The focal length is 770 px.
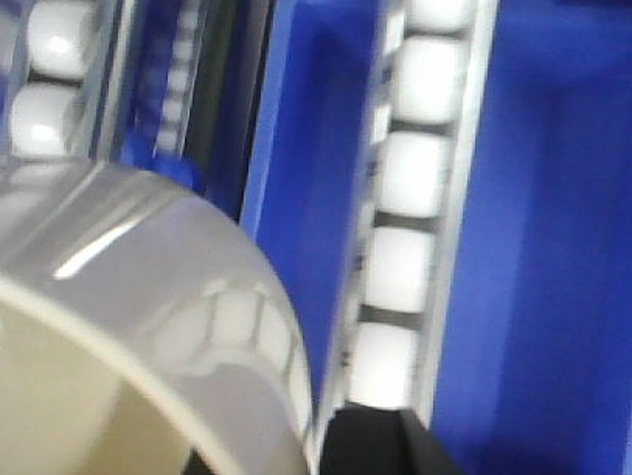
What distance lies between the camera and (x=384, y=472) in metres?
0.094

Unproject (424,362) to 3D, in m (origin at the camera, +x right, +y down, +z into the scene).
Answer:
(0.037, 0.043, 0.267)

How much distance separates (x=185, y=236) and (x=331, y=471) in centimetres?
4.0

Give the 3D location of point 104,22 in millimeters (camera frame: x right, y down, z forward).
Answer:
(-82, -84, 304)

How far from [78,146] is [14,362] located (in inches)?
6.45

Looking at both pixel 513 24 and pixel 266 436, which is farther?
pixel 513 24

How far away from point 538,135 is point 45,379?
0.717 m

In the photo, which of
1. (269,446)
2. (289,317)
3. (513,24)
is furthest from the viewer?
(513,24)

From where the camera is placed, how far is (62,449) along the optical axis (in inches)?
5.94

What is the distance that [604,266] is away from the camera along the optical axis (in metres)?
0.757

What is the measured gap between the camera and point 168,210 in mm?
118

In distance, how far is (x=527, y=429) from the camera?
755 millimetres

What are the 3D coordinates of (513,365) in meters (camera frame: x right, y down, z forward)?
(0.194, 0.127, 0.763)

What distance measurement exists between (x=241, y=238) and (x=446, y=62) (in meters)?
0.172

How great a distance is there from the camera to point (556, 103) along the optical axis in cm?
79.6

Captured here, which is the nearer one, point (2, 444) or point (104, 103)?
point (2, 444)

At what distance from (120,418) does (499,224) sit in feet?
2.233

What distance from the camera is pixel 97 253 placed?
0.304ft

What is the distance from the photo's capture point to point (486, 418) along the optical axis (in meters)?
0.751

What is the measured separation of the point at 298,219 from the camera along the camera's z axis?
0.802 meters

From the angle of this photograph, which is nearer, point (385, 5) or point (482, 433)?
point (385, 5)

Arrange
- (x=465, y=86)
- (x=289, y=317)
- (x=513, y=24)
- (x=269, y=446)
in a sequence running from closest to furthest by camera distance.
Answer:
(x=269, y=446), (x=289, y=317), (x=465, y=86), (x=513, y=24)
